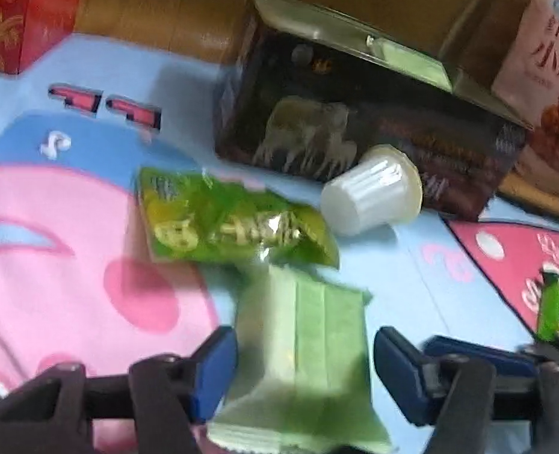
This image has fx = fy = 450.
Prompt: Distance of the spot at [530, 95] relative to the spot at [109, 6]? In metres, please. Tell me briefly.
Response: I get 0.415 metres.

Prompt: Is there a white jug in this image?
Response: no

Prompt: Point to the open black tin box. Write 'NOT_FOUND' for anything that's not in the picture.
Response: [363, 125]

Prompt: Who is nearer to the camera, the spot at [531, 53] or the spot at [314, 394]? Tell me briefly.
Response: The spot at [314, 394] sits closer.

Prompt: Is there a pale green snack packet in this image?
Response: yes

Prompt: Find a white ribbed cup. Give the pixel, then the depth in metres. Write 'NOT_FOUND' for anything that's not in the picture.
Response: [370, 192], 0.230 metres

